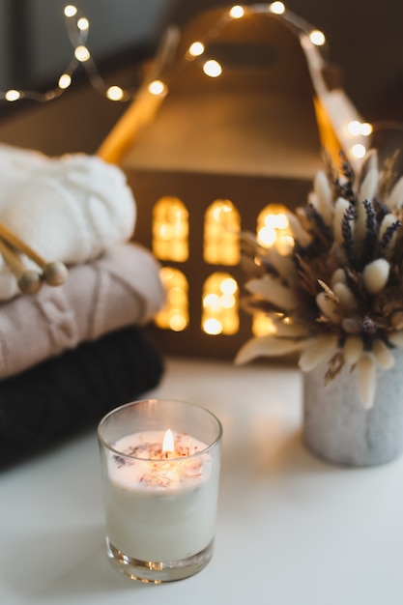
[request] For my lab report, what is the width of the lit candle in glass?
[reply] 6.2cm
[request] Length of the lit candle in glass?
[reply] 10.0cm
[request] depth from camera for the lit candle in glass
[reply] 69.4cm
